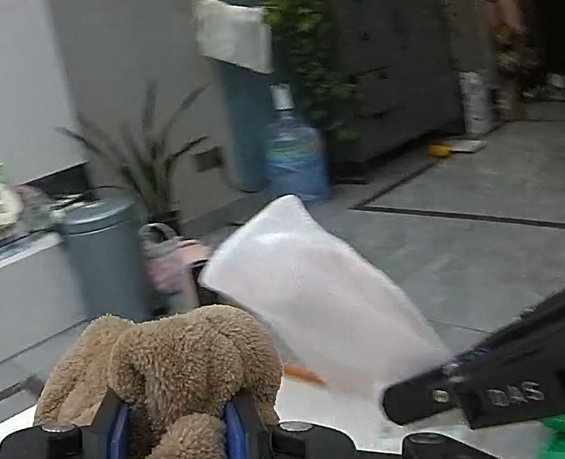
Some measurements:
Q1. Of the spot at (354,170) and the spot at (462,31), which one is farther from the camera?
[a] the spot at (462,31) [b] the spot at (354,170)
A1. a

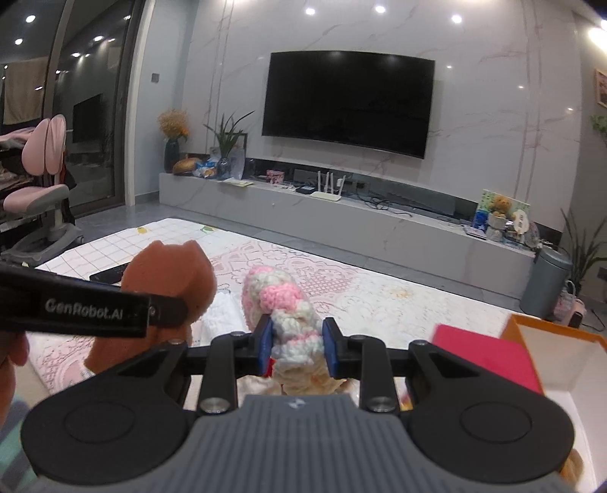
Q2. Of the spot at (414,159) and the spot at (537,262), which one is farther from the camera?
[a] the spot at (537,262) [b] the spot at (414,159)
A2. b

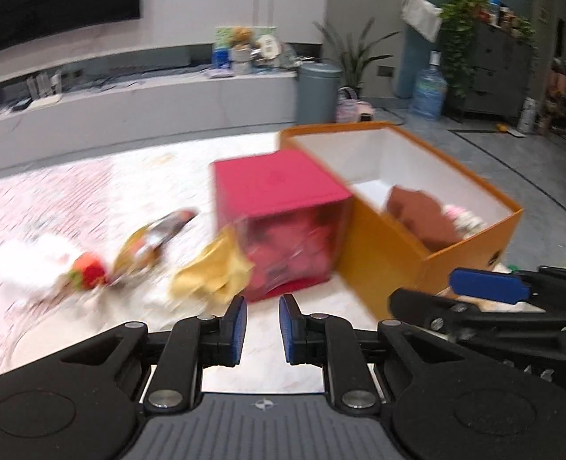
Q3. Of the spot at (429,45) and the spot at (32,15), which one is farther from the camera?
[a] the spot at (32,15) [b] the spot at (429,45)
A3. b

